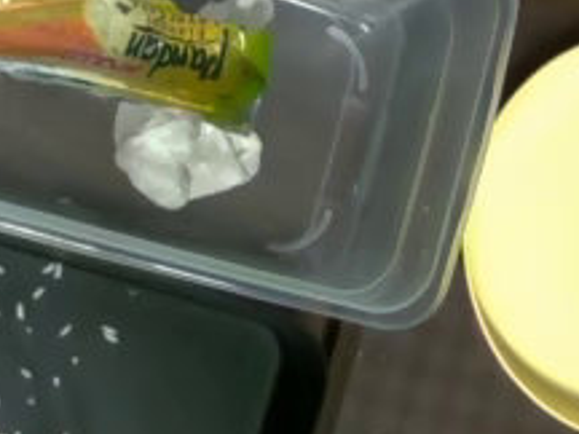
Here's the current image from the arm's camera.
(1) Of pixel x=548, y=22 and pixel x=250, y=46, which is a longer way from the camera?
Solution: It's pixel x=548, y=22.
(2) Need depth of pixel x=577, y=277 from the camera.
Solution: I'd estimate 41.3 centimetres.
(3) Is pixel x=352, y=188 located more distant from the camera compared to pixel x=432, y=188? Write 1 for yes and 0 for no.
Solution: 1
(4) Please estimate how far the black tray seen at x=159, y=416 lies from pixel x=422, y=336.
Solution: Estimated: 12.1 centimetres.
(5) Let me know whether the black tray seen at x=159, y=416 is farther from the camera than 24 centimetres. Write 1 for yes and 0 for no.
Solution: 1
(6) am i right that pixel x=432, y=4 is further from camera than pixel x=422, y=336
Write 1 for yes and 0 for no.
Solution: 0
(7) How distant is pixel x=352, y=188 from pixel x=432, y=188?
Solution: 8.2 centimetres or so.
(8) From pixel x=548, y=22, how far is pixel x=250, y=46?
Solution: Approximately 16.3 centimetres.
